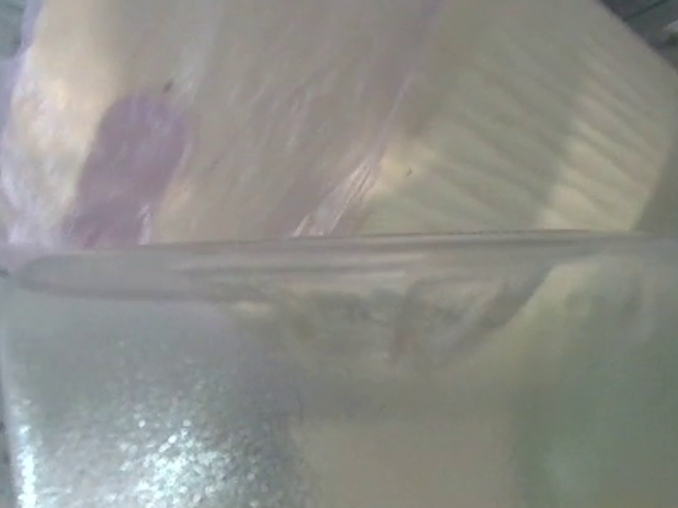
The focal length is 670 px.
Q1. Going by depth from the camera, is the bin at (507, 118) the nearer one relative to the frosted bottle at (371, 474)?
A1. no

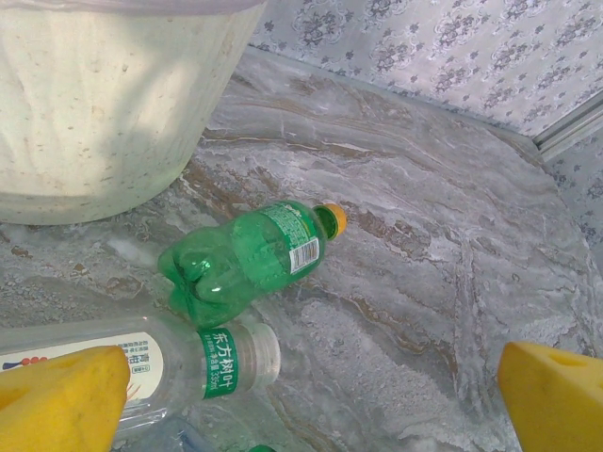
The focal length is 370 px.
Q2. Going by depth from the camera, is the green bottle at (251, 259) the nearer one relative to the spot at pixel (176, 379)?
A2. no

